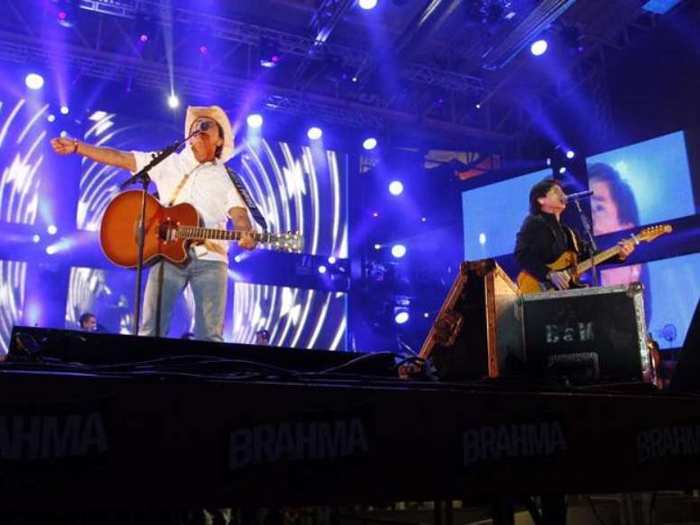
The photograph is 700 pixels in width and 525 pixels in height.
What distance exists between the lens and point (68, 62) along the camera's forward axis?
9.47m

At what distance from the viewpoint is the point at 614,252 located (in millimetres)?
5802

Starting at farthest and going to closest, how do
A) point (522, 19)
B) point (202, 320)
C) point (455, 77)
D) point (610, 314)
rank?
point (455, 77) → point (522, 19) → point (202, 320) → point (610, 314)

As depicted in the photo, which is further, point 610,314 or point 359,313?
point 359,313

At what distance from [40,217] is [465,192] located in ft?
24.1

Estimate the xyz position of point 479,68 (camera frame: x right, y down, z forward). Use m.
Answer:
(2.14, -3.22, 10.58)

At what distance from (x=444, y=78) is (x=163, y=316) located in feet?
25.0

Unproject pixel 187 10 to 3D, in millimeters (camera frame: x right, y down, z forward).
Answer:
(-2294, -3569, 9038)

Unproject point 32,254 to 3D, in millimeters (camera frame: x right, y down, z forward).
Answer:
(-4521, -109, 9083)

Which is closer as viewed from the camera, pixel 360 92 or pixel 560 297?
pixel 560 297

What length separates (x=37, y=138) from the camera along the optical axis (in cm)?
943

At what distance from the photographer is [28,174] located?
929 cm

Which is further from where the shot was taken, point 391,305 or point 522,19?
point 391,305

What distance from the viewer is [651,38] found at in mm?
9816

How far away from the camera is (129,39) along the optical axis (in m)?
9.58

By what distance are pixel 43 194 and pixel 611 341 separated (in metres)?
8.71

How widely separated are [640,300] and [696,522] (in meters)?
1.32

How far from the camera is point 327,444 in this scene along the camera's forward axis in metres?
0.86

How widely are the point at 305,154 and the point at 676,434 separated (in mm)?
10580

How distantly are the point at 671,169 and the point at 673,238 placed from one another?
0.99 meters

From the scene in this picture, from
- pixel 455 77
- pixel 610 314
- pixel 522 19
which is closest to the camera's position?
pixel 610 314

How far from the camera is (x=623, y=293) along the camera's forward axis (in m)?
2.87

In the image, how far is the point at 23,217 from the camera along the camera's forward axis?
9161 mm
